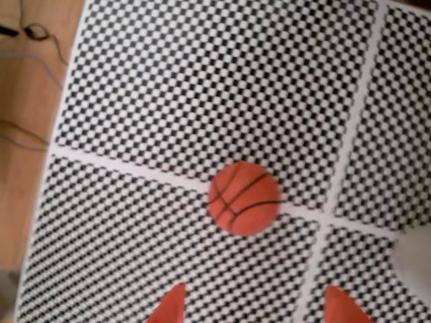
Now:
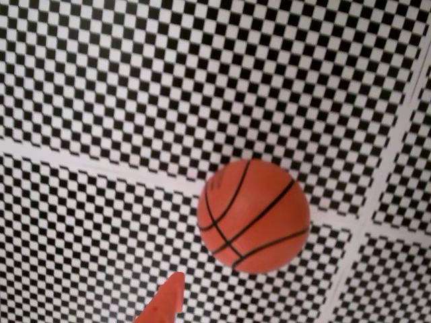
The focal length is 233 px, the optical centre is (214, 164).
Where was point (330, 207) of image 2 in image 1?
[302, 203]
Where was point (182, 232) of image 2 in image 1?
[195, 221]
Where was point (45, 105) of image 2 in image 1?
[110, 128]
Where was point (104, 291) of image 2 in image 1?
[130, 271]
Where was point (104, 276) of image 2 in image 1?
[133, 258]
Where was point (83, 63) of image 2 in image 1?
[139, 103]
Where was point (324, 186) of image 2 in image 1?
[296, 187]
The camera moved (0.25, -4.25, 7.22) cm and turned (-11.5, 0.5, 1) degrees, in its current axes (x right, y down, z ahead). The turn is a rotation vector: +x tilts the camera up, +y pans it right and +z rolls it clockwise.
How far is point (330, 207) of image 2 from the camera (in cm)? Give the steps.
Match in image 1: (302, 203)
Lens distortion: small
With the camera's turn undone = (302, 203) rotated by (11.5, -0.5, -1) degrees = (299, 154)
Disparity in y = 154 - 207 = -53 px
Pixels from centre = 154 - 164 = -10 px
Depth = (focal length · move down - pixels from centre · move ahead) / disparity = (233 · (-4.25) - (-10) · 7.22) / (-53) = (-990.25 - (-72.2)) / (-53) = -918.05 / (-53) = 17.3 cm
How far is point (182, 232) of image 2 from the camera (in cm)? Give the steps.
Match in image 1: (195, 221)
Lens distortion: small
With the camera's turn undone = (195, 221) rotated by (11.5, -0.5, -1) degrees = (194, 173)
Disparity in y = 173 - 232 = -59 px
Pixels from centre = 173 - 164 = 9 px
Depth = (focal length · move down - pixels from centre · move ahead) / disparity = (233 · (-4.25) - 9 · 7.22) / (-59) = (-990.25 - 64.98) / (-59) = -1055.23 / (-59) = 17.9 cm
